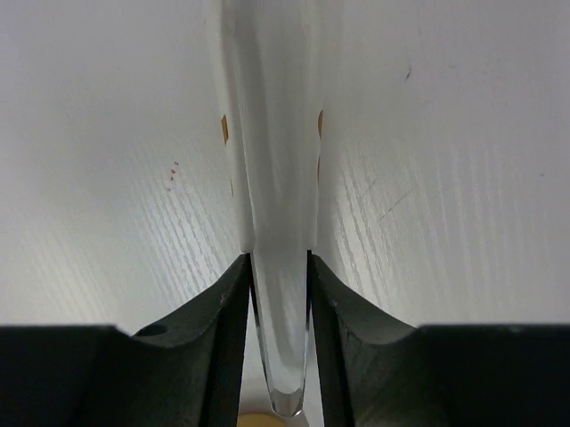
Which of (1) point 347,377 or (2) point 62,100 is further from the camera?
(2) point 62,100

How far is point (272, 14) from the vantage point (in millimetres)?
132

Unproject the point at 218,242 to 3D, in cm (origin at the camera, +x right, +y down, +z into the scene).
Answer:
(-2.9, 1.3, 15.7)

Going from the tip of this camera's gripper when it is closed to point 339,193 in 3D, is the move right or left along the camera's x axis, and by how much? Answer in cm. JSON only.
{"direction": "right", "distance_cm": 2.6}

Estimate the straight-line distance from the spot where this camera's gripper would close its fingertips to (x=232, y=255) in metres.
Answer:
0.023

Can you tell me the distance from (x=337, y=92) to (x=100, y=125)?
0.100m

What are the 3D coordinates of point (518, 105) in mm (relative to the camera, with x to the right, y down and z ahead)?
(96, -44, 140)

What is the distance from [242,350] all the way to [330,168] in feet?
0.261

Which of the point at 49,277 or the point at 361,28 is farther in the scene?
the point at 49,277

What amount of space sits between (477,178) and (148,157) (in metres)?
0.141

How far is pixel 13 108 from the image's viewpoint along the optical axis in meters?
0.144

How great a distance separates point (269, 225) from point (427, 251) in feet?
0.238

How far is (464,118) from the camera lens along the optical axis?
5.58 inches

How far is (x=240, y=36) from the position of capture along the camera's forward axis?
5.23 inches

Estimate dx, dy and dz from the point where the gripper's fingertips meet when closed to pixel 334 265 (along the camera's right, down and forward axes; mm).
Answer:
(25, 3, 10)

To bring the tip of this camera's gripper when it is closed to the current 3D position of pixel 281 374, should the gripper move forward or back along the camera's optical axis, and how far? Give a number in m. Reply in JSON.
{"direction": "forward", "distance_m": 0.025}

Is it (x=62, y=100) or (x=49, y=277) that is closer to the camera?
(x=62, y=100)

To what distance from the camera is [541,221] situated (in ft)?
0.500

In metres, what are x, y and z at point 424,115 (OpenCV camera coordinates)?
(0.058, -0.041, 0.142)

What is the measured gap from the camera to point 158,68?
0.455ft

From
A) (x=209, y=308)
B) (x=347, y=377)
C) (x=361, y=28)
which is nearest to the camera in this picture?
(x=347, y=377)

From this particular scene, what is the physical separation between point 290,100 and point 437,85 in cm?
5.9

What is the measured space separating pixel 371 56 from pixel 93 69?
0.366ft

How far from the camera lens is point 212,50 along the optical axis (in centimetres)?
13.5

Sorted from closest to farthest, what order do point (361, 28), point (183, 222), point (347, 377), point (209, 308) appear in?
point (347, 377) → point (209, 308) → point (361, 28) → point (183, 222)

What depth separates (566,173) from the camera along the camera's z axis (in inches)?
5.79

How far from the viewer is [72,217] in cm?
15.6
